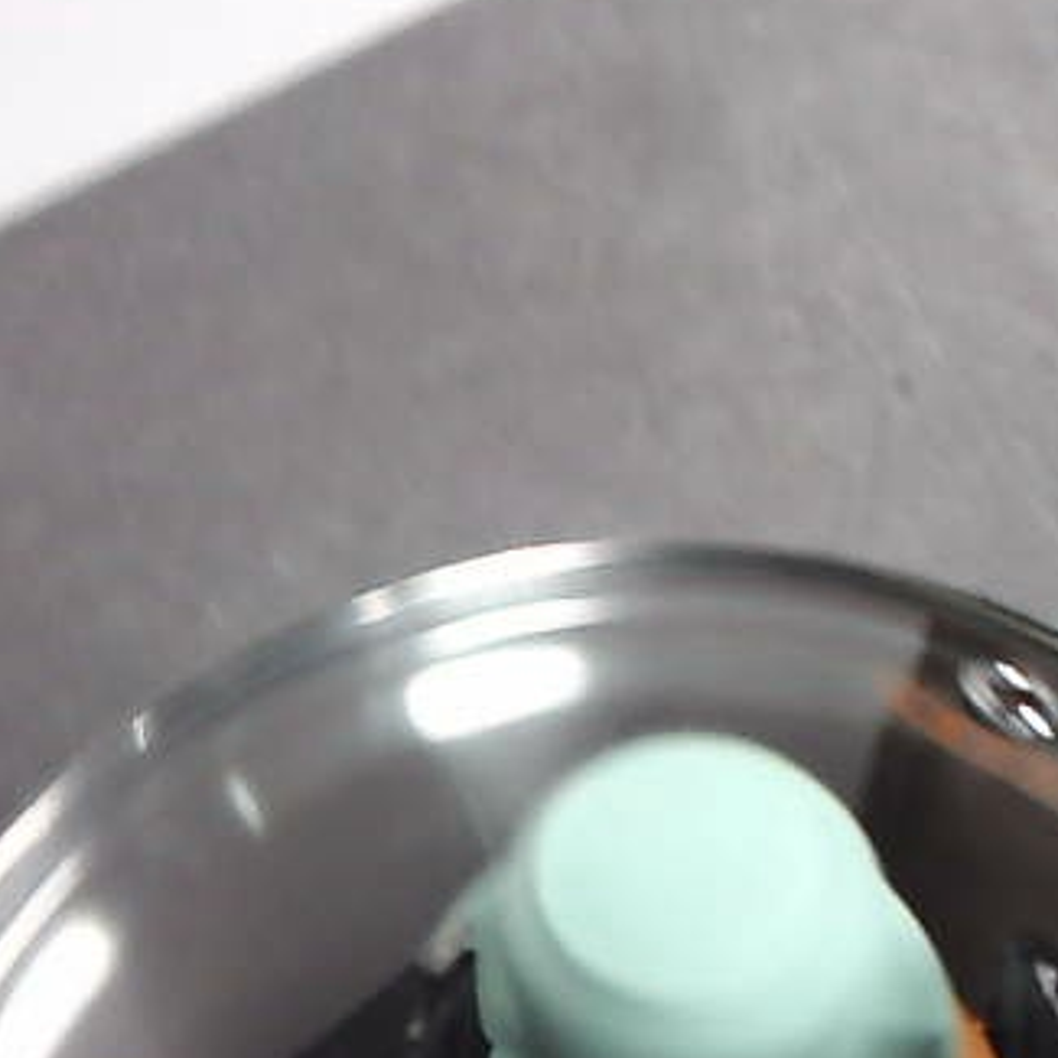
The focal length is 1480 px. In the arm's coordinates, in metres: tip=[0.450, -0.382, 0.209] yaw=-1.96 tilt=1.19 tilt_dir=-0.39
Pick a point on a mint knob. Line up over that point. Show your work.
Mint knob: at (711, 1001)
Going straight down, the gripper lands at: (740, 929)
Error right in the image ≈ -0.001 m
Error up in the image ≈ -0.018 m
Image right, in the arm's axes = (cos(yaw), sin(yaw)) = (cos(-1.96), sin(-1.96)) = (-0.379, -0.925)
Image up, in the arm's axes = (-sin(yaw), cos(yaw)) = (0.925, -0.379)
Move = error right × image right + error up × image up = -0.001 × (-0.379, -0.925) + (-0.018) × (0.925, -0.379) = (-0.016, 0.008) m
Target = tip + move = (0.450, -0.382) + (-0.016, 0.008) = (0.434, -0.374) m
Distance to move = √((-0.016)² + 0.008²) = 0.018 m
Lined up before the move (within 0.02 m)? 0.018 < 0.02, so yes
